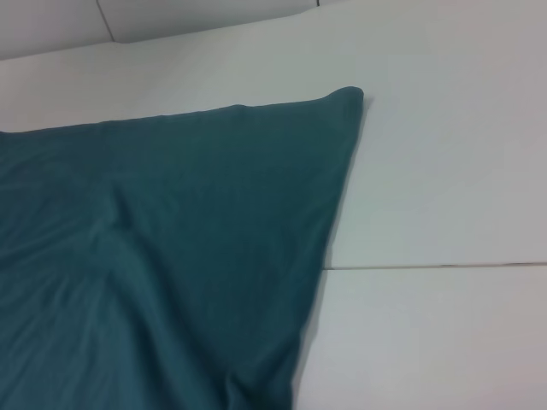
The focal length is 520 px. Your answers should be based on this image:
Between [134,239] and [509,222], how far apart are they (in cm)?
31.7

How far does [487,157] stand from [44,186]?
0.469 meters

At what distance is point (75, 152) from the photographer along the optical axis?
2.112 ft

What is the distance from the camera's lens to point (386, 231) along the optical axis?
0.411 meters

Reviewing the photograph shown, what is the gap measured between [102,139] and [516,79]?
1.580ft

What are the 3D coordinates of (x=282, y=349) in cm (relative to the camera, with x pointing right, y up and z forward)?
(0.3, -9.4, 34.2)

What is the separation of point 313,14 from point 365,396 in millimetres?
664

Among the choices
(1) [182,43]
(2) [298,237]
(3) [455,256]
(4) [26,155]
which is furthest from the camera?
(1) [182,43]

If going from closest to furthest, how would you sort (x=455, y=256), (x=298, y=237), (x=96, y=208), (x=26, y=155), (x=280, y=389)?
(x=280, y=389)
(x=455, y=256)
(x=298, y=237)
(x=96, y=208)
(x=26, y=155)

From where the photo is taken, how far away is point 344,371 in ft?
1.060

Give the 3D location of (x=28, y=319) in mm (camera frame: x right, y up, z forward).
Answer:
(-204, -91, 428)

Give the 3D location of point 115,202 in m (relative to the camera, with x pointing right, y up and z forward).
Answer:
(-0.167, 0.006, 0.534)

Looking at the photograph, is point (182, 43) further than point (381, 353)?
Yes

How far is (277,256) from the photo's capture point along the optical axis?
0.416 meters

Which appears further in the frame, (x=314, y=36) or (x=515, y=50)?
(x=314, y=36)

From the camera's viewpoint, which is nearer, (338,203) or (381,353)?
(381,353)

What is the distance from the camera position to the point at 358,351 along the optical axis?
0.332 meters

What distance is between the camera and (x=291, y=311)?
1.208 feet

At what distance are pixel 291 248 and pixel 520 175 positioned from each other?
0.638 ft

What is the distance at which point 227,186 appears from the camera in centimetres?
51.0

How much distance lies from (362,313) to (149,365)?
0.150 m

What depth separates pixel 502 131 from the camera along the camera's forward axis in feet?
1.560

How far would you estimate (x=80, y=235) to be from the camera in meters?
0.504
